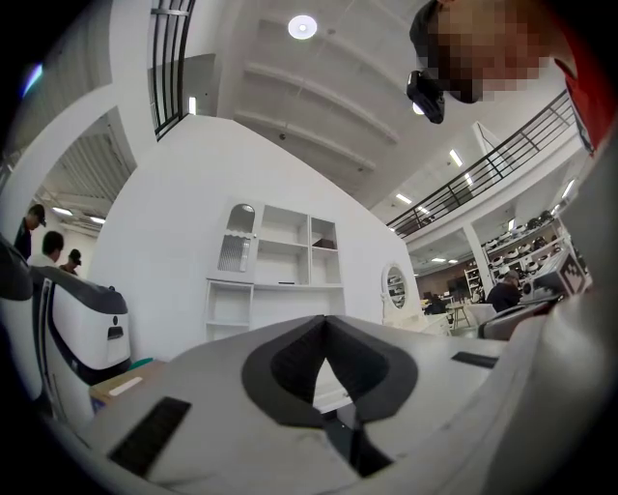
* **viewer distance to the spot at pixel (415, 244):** 382.3 cm
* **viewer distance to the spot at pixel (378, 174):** 457.7 cm
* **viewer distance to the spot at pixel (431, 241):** 335.8 cm
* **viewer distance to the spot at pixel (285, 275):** 116.5 cm
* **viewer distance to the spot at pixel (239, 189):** 123.0 cm
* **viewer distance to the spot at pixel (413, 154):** 338.4 cm
